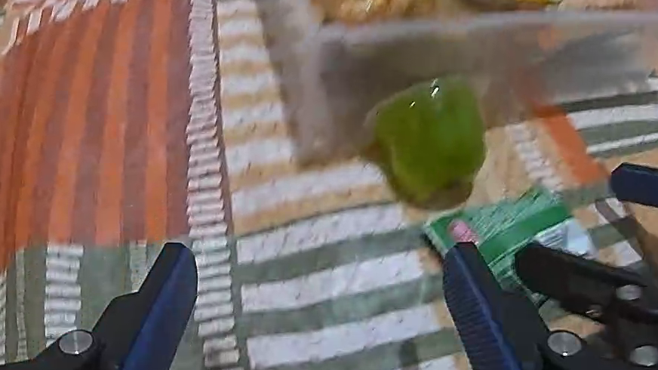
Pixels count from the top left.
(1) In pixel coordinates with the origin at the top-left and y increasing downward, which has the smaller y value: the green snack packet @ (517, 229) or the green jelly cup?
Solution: the green jelly cup
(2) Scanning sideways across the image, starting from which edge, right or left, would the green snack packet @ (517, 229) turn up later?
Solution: left
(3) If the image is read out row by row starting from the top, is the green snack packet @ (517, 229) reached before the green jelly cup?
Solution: no
